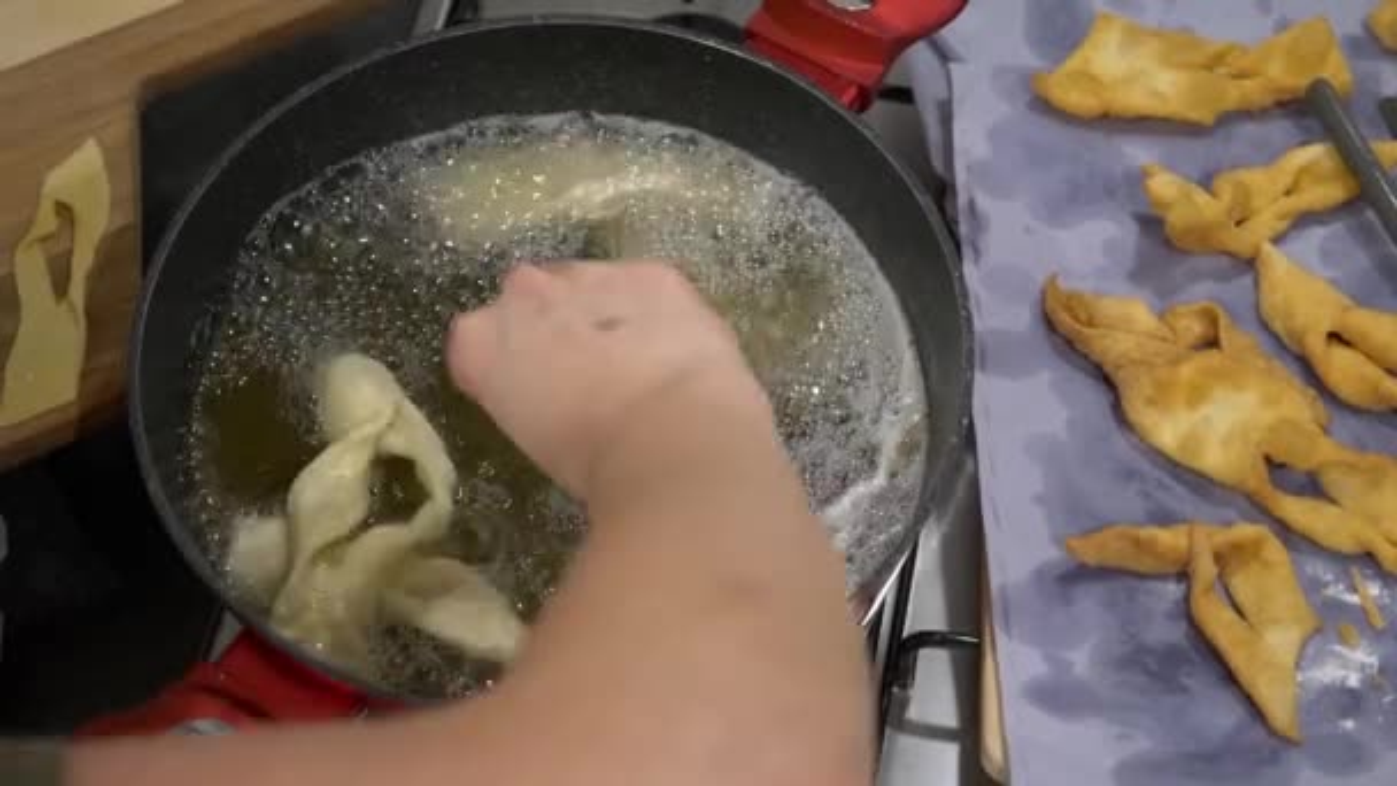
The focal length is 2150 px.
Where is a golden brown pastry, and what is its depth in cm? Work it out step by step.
Pixel: (1189, 72)
Edge pixels: (1035, 81), (1347, 63)
Size in the image = √((1347 − 1035)² + (81 − 63)²) = 313 px
Physical size ≈ 11.5 cm
Depth = focal length × physical size / size in the image = 2150 × 11.5 / 313 = 79.0 cm
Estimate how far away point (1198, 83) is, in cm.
78.5
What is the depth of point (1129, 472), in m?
0.713
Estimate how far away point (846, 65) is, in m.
0.704
